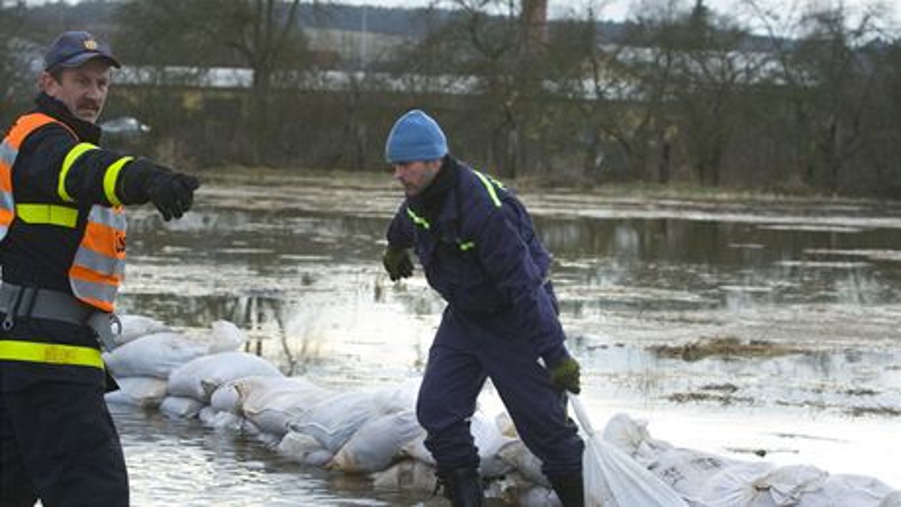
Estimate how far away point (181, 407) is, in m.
14.510
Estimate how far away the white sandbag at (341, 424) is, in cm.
1263.1
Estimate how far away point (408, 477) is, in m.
11.877
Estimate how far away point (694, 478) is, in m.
10.724
